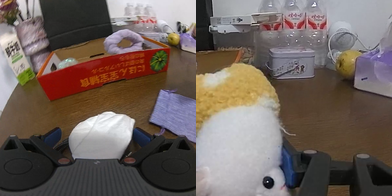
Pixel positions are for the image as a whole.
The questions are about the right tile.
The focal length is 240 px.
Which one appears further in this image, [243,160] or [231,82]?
[231,82]

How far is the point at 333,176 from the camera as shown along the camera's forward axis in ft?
0.317

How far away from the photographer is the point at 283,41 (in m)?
0.634

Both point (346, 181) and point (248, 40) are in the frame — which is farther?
point (248, 40)

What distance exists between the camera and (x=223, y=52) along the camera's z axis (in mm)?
523

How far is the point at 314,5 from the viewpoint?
63.2 cm

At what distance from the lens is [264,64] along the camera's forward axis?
2.095 ft

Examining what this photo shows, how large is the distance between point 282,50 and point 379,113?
11.36 inches

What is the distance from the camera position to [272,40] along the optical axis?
0.623 metres

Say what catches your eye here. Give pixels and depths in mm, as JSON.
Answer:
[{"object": "brown wooden table", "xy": [350, 128], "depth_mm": 348}]

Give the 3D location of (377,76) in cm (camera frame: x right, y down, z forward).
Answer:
(17.3, -4.1, 47.8)

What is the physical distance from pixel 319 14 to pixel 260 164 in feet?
1.926

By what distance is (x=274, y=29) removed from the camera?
24.12 inches

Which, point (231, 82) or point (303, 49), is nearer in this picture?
point (231, 82)

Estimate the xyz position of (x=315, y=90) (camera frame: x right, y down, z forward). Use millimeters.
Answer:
(44, -15, 503)

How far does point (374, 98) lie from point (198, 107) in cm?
39.9

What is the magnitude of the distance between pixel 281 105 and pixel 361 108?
0.143 metres

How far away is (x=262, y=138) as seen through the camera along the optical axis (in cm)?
11.5
